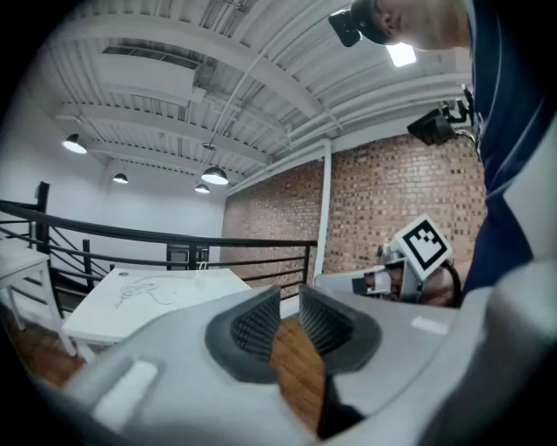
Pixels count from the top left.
Does the camera see pixel (364,148) at a greater distance than pixel (220,204)? Write 1 for yes and 0 for no.
Answer: 0
What is the Euclidean distance between pixel (220,204) and pixel (364,148)? (in feet) No need to be exact.
Answer: The real-world distance between pixel (220,204) and pixel (364,148) is approximately 18 feet.
Guess how far pixel (327,169) is from the lens. (in feet) No need to be exact.
Answer: The estimated depth of pixel (327,169) from the camera is 6 feet.
Let me know whether pixel (363,259) is farther from the camera than 3 feet. Write 1 for yes and 0 for no.
Answer: 1
What is the direct line distance between pixel (363,259) and pixel (186,275)? (in feet) No need to be exact.
Answer: The actual distance between pixel (363,259) and pixel (186,275) is close to 5 feet.
is pixel (384,232) behind pixel (176,156) depth-wise
Write 1 for yes and 0 for no.
Answer: 0
